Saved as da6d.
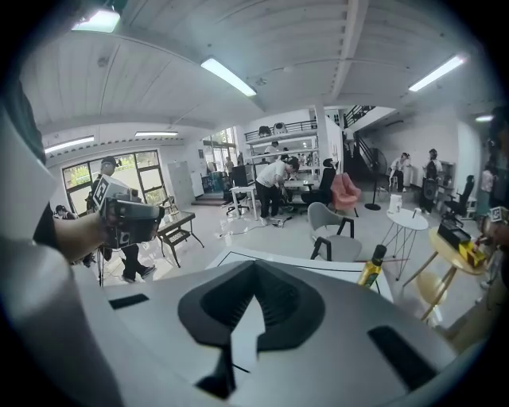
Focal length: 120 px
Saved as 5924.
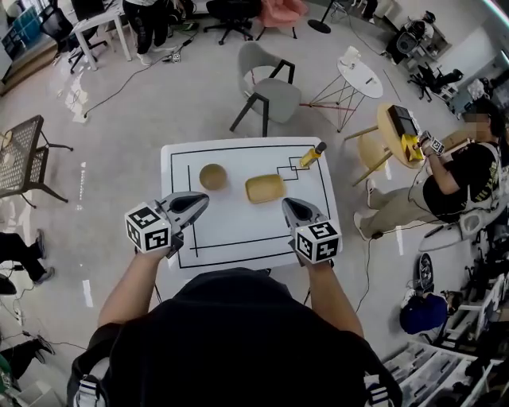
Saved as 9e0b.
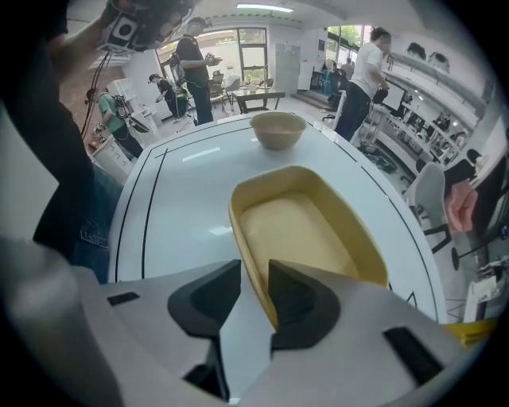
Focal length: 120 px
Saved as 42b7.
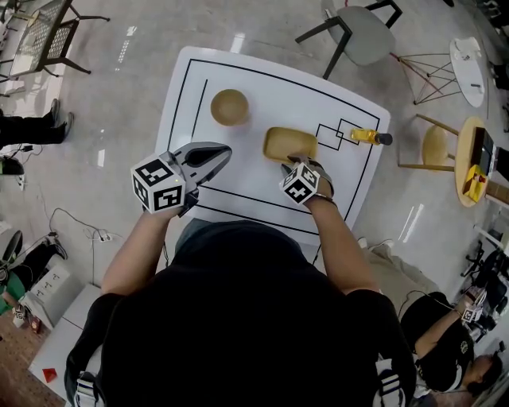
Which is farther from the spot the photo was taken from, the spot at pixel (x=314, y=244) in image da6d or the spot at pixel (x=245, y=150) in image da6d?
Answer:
spot at pixel (x=245, y=150) in image da6d
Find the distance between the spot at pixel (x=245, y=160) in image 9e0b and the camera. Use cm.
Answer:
22
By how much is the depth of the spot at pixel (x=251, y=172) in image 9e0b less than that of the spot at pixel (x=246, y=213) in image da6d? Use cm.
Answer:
285
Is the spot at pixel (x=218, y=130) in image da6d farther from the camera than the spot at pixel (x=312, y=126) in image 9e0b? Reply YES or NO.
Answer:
YES
